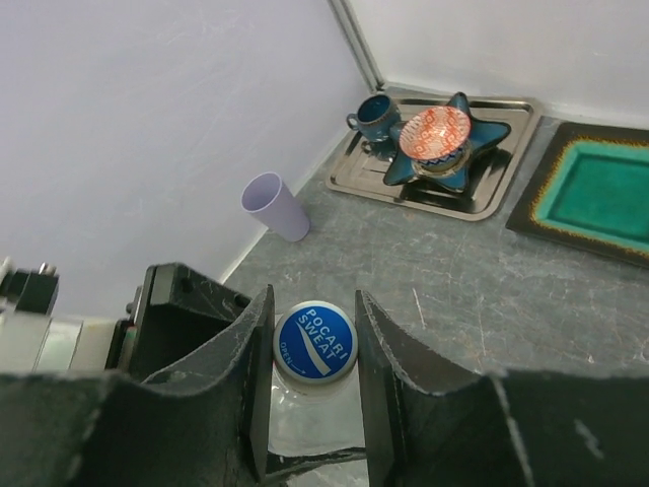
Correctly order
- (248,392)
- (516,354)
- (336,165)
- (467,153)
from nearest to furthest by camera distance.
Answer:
(248,392) → (516,354) → (467,153) → (336,165)

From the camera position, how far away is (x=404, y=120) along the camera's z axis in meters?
0.811

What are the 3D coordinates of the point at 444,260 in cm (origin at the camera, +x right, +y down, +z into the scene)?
(18.8, 2.4, 61.0)

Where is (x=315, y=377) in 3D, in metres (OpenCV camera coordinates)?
(-0.002, 0.042, 0.125)

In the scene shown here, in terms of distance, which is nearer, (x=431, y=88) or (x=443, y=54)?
(x=443, y=54)

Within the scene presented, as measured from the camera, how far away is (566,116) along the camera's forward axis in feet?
2.104

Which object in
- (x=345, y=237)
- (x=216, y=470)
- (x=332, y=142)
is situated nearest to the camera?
(x=216, y=470)

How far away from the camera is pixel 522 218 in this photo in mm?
563

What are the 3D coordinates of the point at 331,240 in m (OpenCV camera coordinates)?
(0.016, -0.006, 0.735)

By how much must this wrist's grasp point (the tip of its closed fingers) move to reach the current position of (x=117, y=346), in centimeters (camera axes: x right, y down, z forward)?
(-9.1, 2.5, 2.9)

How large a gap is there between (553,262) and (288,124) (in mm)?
570

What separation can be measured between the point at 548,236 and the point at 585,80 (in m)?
0.258

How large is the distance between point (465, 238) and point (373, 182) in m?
0.223

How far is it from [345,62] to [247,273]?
509 millimetres

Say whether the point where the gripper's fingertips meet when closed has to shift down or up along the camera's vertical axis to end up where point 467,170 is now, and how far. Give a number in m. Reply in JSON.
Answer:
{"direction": "up", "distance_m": 0.138}

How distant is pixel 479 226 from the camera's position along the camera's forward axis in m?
0.611

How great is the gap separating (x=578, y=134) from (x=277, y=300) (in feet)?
1.820

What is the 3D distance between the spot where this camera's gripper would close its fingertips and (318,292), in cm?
54.5

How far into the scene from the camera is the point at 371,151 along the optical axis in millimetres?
806

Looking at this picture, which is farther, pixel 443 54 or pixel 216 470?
pixel 443 54

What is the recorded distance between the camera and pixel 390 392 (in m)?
0.076

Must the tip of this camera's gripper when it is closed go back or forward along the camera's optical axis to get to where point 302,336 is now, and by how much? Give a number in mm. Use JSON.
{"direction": "back", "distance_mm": 19}

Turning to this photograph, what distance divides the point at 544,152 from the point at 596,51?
149mm

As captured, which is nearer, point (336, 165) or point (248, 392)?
point (248, 392)

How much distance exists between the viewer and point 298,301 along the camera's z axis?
701 mm

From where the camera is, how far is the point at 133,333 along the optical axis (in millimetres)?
176

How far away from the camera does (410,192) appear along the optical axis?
2.310 feet
